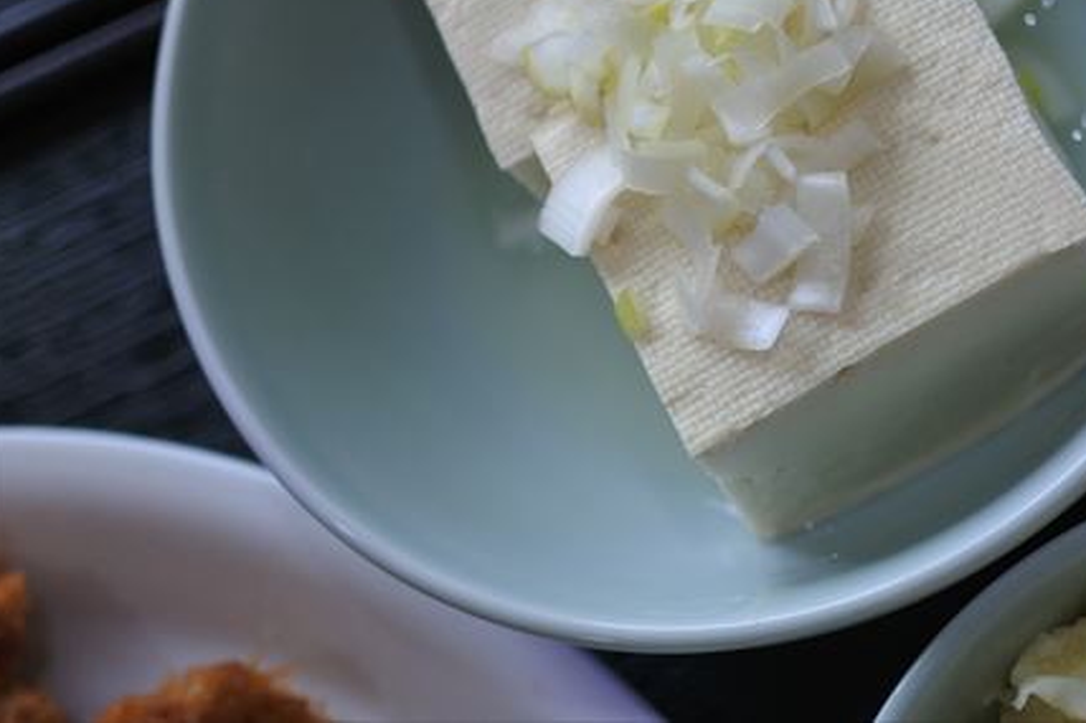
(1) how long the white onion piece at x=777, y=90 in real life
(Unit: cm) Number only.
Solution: 1.5
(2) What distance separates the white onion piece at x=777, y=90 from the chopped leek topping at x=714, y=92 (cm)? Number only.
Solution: 0.7
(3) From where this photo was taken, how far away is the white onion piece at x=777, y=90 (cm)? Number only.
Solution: 30.1
